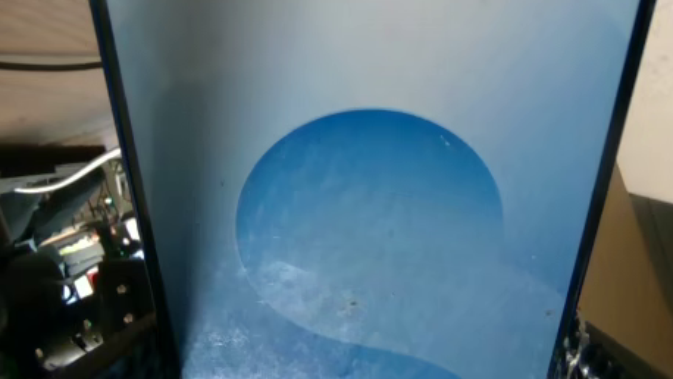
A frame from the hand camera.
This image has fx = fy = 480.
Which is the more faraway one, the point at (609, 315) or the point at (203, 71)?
the point at (609, 315)
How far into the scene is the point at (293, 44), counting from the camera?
approx. 6.9 centimetres
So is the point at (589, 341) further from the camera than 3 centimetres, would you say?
yes
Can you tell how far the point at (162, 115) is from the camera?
approx. 7.4 centimetres
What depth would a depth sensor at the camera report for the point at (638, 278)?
approx. 86.0 centimetres
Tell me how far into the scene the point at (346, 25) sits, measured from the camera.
approx. 6.7 centimetres
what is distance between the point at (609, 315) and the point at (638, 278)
approx. 8.9 centimetres
